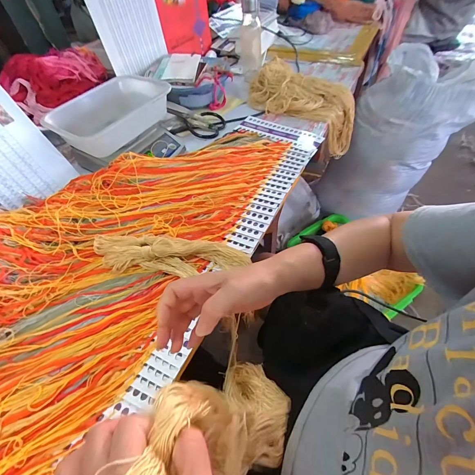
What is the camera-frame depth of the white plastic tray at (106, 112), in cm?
70.1
